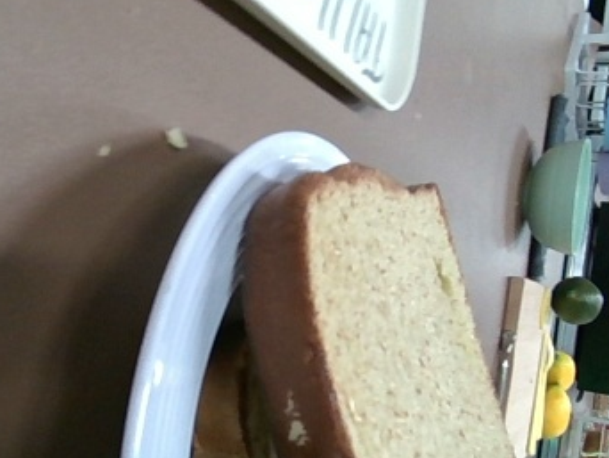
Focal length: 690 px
Q1. If I'm looking through this camera, how far away is point (517, 394)?
A1. 33.7 in

Q2. which is nearer, point (77, 259) or point (503, 8)
A2. point (77, 259)

Q3. Is point (109, 186) at less than 3.1 in from the camera?
A3. no

Q4. What depth does the camera see point (177, 307) at?
A4. 5.5 in

Q5. What's the spatial distance between point (109, 186) and point (533, 98)?
A5. 28.4 in

Q6. For this image, determine the depth of point (239, 412).
A6. 6.7 in

